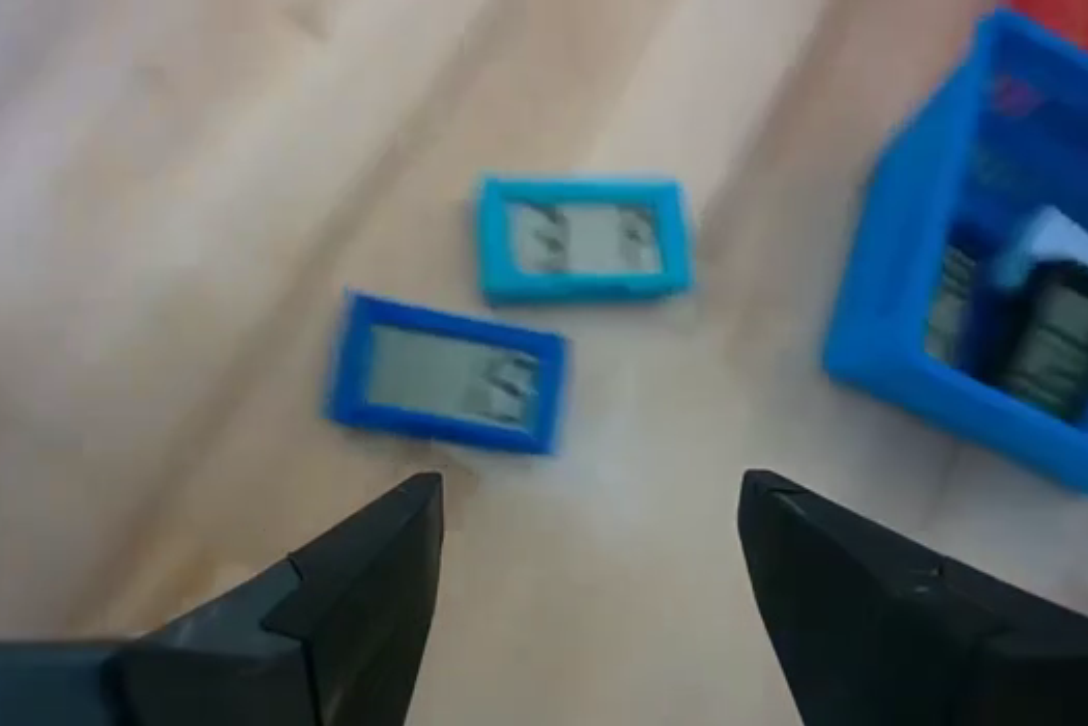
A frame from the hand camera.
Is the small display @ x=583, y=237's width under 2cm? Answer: No
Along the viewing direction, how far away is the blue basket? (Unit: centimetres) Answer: 21.8
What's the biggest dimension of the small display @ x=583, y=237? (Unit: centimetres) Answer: 6.3
